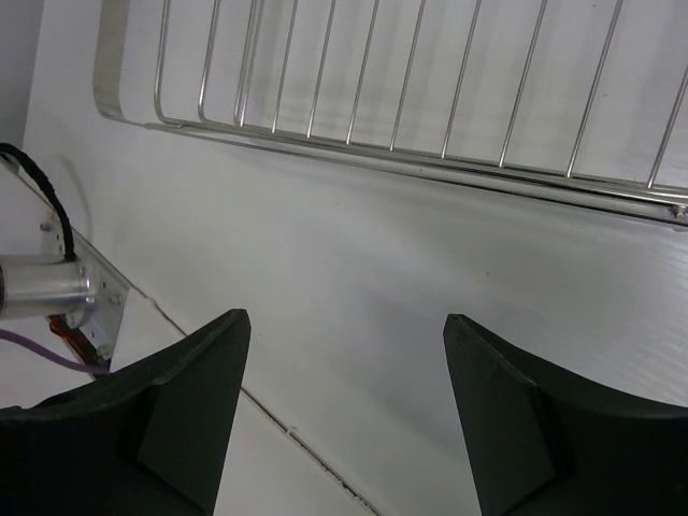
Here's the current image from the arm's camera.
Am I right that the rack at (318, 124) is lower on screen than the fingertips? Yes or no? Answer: no
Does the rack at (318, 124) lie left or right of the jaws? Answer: left
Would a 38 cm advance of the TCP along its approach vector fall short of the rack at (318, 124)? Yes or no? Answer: no
